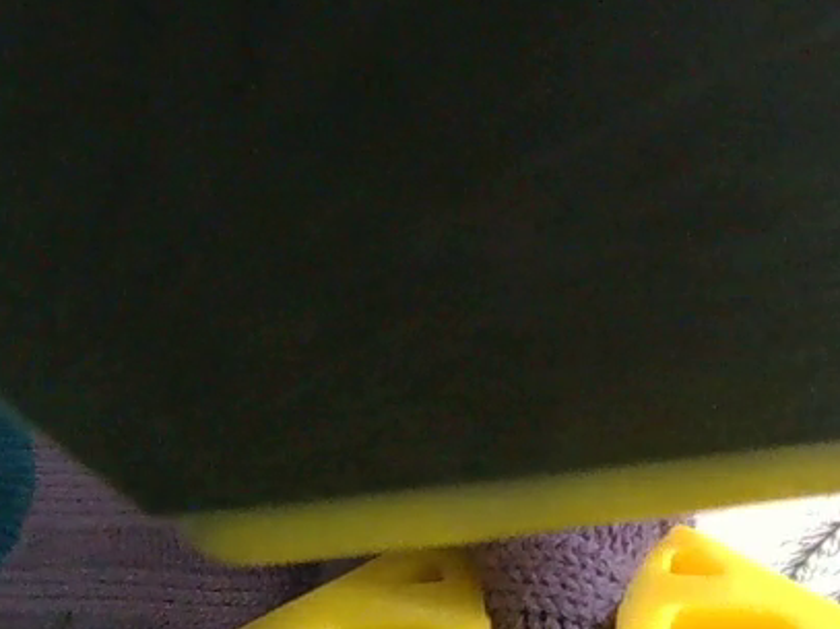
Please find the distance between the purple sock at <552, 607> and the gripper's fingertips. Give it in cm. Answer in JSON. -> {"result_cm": 2.1}
